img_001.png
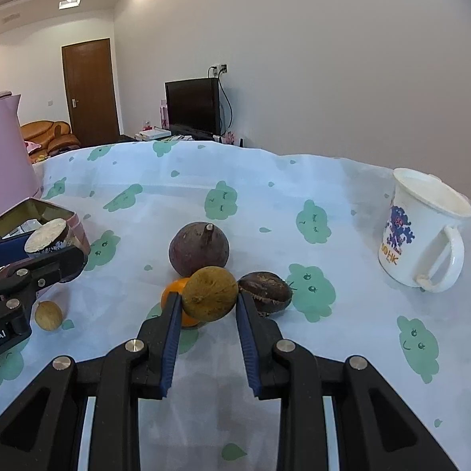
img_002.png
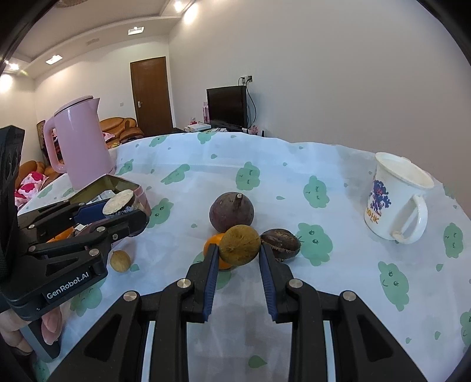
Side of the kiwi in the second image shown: left.
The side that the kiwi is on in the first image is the left.
